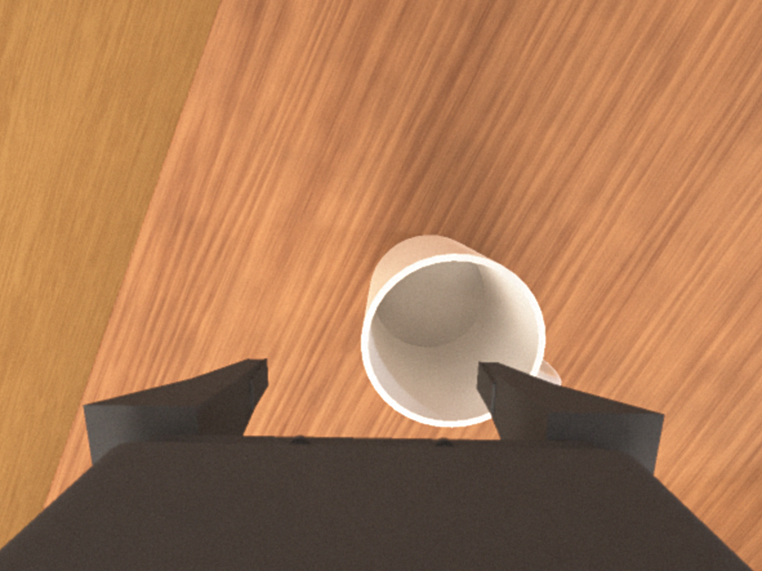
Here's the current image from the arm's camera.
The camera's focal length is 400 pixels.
(1) Determine the axial distance between the fingertips and the mug. (Unit: millimetres) A rough figure will do.
Solution: 143 millimetres
(2) How far are the fingers' ends from pixel 700,270 (millimetres)? A rough figure will do.
Solution: 280 millimetres
(3) Figure out if the end effector must move up or down in its own image frame to point at pixel 683,431.
Solution: down
(4) fingertips to pixel 530,221 under 150 millimetres? Yes or no?
Solution: no
(5) I need the approach-axis distance from the fingertips to pixel 683,431. (Unit: millimetres) A rough figure will do.
Solution: 144 millimetres
(6) How far do I need to slide sideways to line up with the mug (millimetres)? A rough figure will do.
Solution: 56 millimetres right
(7) Left or right of the gripper: pixel 683,431?
Solution: right
